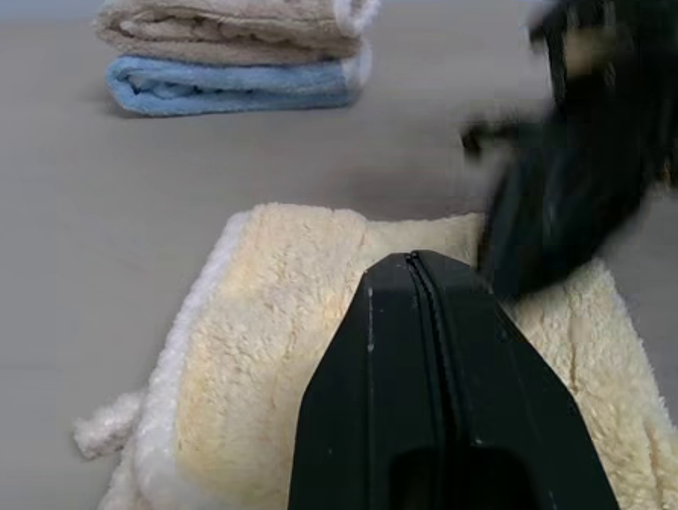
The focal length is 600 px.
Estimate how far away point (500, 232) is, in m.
0.145
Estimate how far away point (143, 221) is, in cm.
25.6
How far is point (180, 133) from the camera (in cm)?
33.8
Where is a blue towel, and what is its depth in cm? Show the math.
Location: (154, 87)
Edges: (110, 88), (367, 75)
Apparent size = sqrt((367 - 110)^2 + (88 - 75)^2) = 257 px
Real size: about 14.9 cm
Depth = focal length * real size / apparent size = 600 * 14.9 / 257 = 34.8 cm
